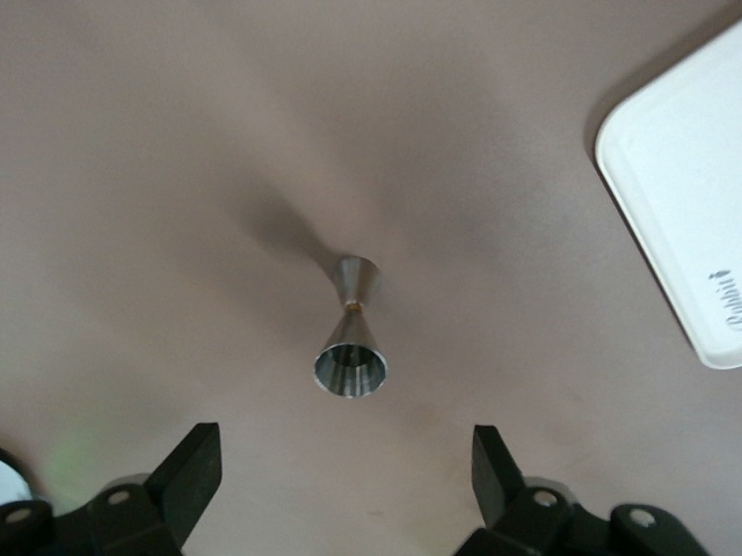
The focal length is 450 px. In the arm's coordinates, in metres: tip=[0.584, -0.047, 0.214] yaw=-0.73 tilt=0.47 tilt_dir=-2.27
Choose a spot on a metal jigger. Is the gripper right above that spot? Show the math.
Metal jigger: pixel (351, 365)
Going straight down, the gripper lands at: (354, 213)
Offset right in the picture: about -0.003 m
Offset up in the picture: about -0.073 m
Picture right, in the arm's axes = (cos(yaw), sin(yaw)) = (cos(-0.73), sin(-0.73)) = (0.745, -0.667)
Picture up, in the arm's axes = (-sin(yaw), cos(yaw)) = (0.667, 0.745)
Move = offset right * picture right + offset up * picture up = -0.003 * (0.745, -0.667) + (-0.073) * (0.667, 0.745) = (-0.051, -0.052) m
Target = tip + move = (0.584, -0.047) + (-0.051, -0.052) = (0.533, -0.099) m
Length of the move = sqrt((-0.051)^2 + (-0.052)^2) = 0.073 m
Lined up (within 0.02 m)? 0.073 >= 0.02, so no
